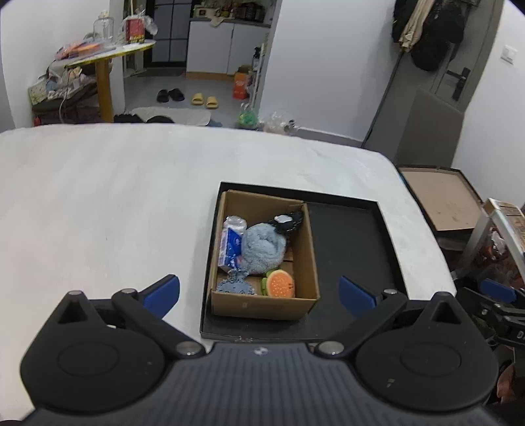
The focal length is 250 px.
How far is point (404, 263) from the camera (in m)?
0.505
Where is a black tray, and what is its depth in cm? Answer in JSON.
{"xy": [354, 242], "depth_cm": 52.9}
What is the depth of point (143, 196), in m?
0.522
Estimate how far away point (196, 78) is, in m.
2.357
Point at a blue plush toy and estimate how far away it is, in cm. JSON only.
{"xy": [262, 249], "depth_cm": 39.3}
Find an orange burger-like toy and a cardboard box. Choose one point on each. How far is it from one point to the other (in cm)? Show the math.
Orange burger-like toy: pixel (281, 284), depth ≈ 38.2 cm
Cardboard box: pixel (310, 260), depth ≈ 36.8 cm
Difference in the image plane ≈ 6.1 cm
Depth difference = 38.2 − 36.8 = 1.4 cm
Distance = √(difference in the image plane² + depth difference²) = √(6.1² + 1.4²) = 6.3 cm
